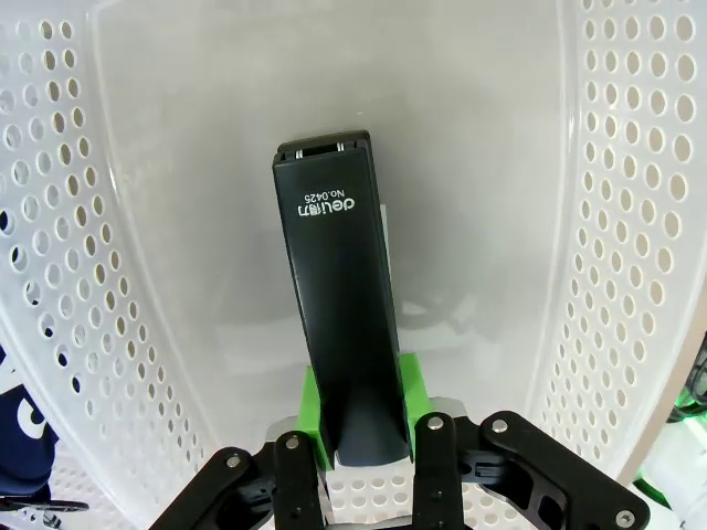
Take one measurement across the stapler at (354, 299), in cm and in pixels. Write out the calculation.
Actual size ≈ 2.7 cm
Edges: (300, 309), (391, 293)
Apparent size = sqrt((391 - 300)^2 + (309 - 293)^2) = 92 px
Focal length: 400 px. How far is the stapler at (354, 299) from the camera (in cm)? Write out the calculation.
Distance from the camera = focal length * actual size / apparent size = 400 * 2.7 / 92 = 11.7 cm
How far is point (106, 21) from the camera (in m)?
0.110
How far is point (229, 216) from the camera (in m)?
0.150
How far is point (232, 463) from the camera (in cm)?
9.8
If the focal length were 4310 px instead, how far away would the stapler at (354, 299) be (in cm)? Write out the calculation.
Distance from the camera = focal length * actual size / apparent size = 4310 * 2.7 / 92 = 126.5 cm
